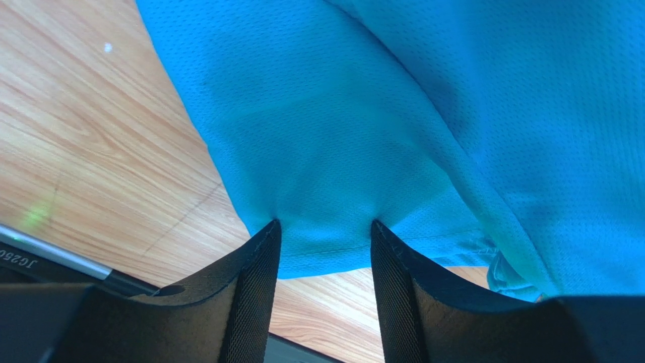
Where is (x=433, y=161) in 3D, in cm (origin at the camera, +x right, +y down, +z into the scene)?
(3.9, -0.9, 11.9)

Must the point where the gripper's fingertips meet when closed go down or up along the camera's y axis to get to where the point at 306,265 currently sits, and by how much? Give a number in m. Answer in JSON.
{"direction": "down", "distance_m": 0.020}

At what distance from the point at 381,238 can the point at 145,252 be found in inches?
4.87

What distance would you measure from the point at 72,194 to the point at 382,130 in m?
0.134

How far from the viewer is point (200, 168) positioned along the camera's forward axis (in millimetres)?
129

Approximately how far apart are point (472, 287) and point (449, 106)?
60mm

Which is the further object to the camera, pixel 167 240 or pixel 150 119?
pixel 167 240

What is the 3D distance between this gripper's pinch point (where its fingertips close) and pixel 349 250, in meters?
0.017

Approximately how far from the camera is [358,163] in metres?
0.124

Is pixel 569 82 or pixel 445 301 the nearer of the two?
pixel 445 301

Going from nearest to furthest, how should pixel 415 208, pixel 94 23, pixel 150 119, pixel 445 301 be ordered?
pixel 445 301 < pixel 94 23 < pixel 150 119 < pixel 415 208

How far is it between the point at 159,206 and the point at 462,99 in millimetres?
130

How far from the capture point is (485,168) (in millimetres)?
122

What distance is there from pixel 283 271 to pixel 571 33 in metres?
0.143

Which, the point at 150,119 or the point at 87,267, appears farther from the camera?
the point at 87,267

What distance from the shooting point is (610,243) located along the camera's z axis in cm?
13.1

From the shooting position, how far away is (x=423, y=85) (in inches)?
4.12

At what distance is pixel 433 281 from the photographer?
0.261 ft

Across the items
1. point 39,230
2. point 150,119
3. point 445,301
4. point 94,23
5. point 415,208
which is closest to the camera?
point 445,301

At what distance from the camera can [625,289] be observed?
147 millimetres

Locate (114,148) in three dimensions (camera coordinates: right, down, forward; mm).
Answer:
(-81, -14, 124)

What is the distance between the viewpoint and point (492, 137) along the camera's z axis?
115 mm

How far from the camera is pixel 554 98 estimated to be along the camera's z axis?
104 millimetres

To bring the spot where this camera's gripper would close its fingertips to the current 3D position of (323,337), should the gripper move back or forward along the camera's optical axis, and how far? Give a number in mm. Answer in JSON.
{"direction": "forward", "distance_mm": 77}

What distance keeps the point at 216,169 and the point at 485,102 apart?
0.099 m

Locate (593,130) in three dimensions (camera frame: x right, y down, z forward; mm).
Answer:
(89, -18, 108)

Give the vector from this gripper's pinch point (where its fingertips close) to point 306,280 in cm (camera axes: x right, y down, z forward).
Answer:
(-1.0, 3.3, 3.0)
